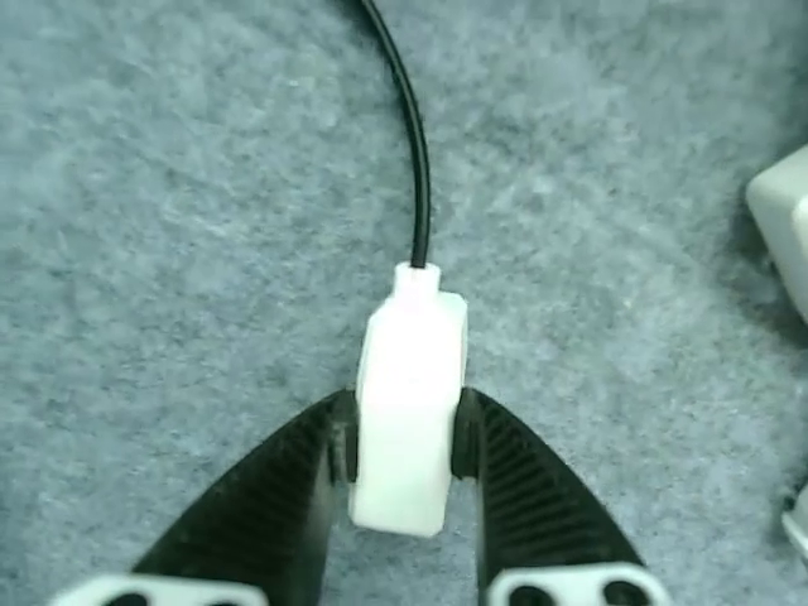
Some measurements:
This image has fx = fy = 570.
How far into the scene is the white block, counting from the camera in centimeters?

approximately 12.0cm

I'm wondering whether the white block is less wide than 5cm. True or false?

true

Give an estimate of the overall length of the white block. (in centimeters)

approximately 5.6cm

